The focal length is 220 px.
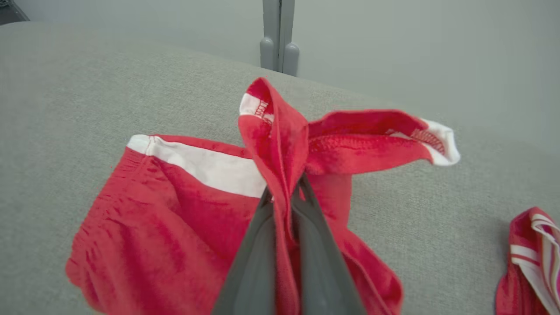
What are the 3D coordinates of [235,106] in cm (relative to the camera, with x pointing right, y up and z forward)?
(-5.3, 6.2, 26.7)

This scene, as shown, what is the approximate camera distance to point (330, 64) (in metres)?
0.585

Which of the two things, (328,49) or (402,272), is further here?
(328,49)

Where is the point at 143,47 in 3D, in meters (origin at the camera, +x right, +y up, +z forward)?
(-0.211, 0.171, 0.332)

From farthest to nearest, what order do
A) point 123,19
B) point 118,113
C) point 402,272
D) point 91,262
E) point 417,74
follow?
point 123,19 > point 417,74 > point 118,113 > point 402,272 > point 91,262

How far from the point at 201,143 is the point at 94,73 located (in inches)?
8.51

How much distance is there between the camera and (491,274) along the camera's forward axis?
18.4 cm

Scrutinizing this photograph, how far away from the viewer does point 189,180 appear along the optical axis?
186 mm

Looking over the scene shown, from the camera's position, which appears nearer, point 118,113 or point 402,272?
point 402,272

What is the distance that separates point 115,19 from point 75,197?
29.84 inches

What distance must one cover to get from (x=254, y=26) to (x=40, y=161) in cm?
52.5

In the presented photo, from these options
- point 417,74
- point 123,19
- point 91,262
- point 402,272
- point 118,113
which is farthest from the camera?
point 123,19

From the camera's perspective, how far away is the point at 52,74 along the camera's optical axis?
0.284 metres

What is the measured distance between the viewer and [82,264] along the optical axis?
14.4 cm

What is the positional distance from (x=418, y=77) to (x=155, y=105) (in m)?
0.587

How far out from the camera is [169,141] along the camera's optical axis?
204 millimetres

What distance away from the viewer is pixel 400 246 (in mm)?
191

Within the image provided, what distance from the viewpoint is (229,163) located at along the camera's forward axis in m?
0.193

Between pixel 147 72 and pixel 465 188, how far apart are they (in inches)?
16.42

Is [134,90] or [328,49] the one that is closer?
[134,90]

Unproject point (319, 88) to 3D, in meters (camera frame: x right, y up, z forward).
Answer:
(0.059, 0.098, 0.309)

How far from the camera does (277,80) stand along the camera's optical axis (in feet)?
1.017
